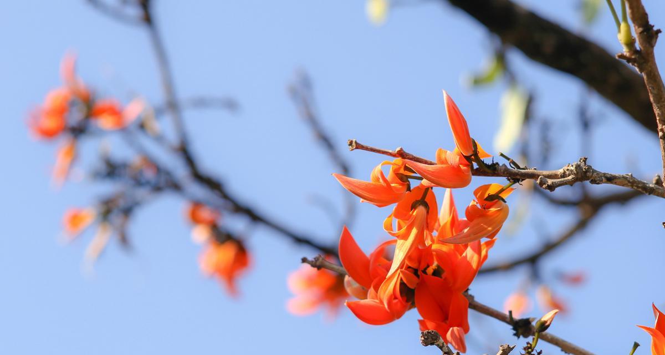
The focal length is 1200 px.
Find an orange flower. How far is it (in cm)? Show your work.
Location: (449, 288)
Edges: (439, 332), (460, 244)
Apparent size = √((460 − 439)² + (332 − 244)²) = 90 px
Actual size ≈ 5.3 cm
Depth = focal length × actual size ÷ apparent size = 1200 × 5.3 ÷ 90 = 70.7 cm
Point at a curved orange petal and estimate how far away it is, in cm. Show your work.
Location: (372, 191)
Edges: (332, 175), (401, 198)
Apparent size = √((401 − 332)² + (198 − 175)²) = 73 px
Actual size ≈ 4.1 cm
Depth = focal length × actual size ÷ apparent size = 1200 × 4.1 ÷ 73 = 67.4 cm
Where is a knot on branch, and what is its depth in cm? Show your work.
Location: (571, 176)
Edges: (537, 183), (594, 170)
Apparent size = √((594 − 537)² + (183 − 170)²) = 58 px
Actual size ≈ 3.0 cm
Depth = focal length × actual size ÷ apparent size = 1200 × 3.0 ÷ 58 = 62.1 cm
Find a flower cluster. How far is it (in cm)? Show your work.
Location: (425, 239)
Edges: (399, 317), (459, 111)
Apparent size = √((459 − 399)² + (317 − 111)²) = 215 px
Actual size ≈ 12.4 cm
Depth = focal length × actual size ÷ apparent size = 1200 × 12.4 ÷ 215 = 69.2 cm
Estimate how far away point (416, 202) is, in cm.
68.7
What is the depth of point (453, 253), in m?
0.70
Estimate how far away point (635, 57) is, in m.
0.60
